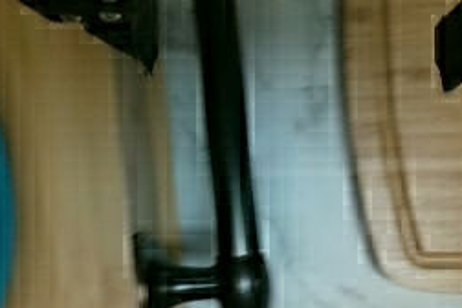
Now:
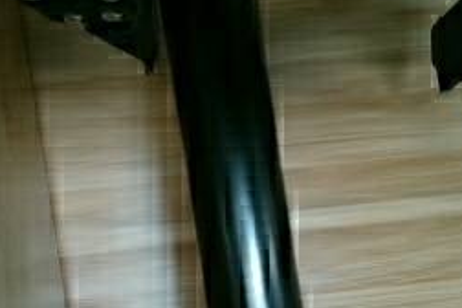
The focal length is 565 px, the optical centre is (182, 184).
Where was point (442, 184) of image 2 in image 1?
out of view
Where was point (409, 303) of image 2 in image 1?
out of view
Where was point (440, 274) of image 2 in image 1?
out of view
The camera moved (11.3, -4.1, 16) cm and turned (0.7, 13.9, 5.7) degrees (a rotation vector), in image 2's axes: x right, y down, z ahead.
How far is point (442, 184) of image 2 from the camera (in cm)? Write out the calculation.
Same point in image 1: out of view, so can't triangulate
Depth by eye: about 20.4 cm
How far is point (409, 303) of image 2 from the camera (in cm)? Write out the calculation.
Same point in image 1: out of view, so can't triangulate
Depth by eye: about 20.2 cm
